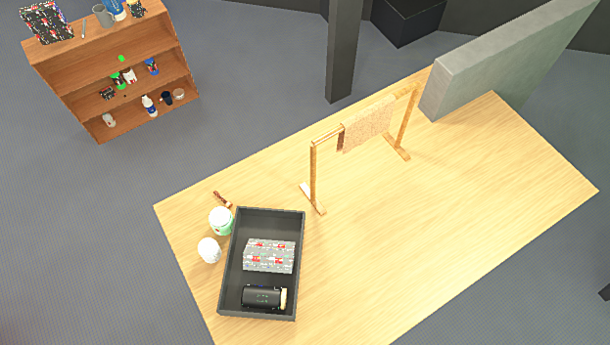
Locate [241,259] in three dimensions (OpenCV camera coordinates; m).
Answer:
(-0.235, 0.322, 1.555)

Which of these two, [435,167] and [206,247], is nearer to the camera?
[206,247]

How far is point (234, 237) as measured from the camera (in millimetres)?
1549

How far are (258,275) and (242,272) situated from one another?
0.059 m

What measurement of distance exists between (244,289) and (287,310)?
17.1 cm

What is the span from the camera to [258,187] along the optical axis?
5.559 ft

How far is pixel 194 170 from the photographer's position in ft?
9.074

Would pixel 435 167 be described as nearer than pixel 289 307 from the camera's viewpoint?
No

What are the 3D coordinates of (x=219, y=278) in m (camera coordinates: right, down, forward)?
(-0.308, 0.382, 1.528)

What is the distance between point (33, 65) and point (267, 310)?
1804mm

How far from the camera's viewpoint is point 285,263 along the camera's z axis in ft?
4.744

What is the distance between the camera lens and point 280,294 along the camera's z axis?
56.08 inches

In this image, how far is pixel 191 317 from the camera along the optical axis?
2.342m

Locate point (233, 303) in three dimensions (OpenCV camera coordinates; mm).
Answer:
(-250, 459, 1483)

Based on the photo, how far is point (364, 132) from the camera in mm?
1409

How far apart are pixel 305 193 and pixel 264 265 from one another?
0.350 metres

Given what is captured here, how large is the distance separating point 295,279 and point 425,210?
578 millimetres

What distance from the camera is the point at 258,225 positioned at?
1616 millimetres

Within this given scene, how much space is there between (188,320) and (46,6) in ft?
5.873

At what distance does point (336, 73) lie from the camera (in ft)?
8.936
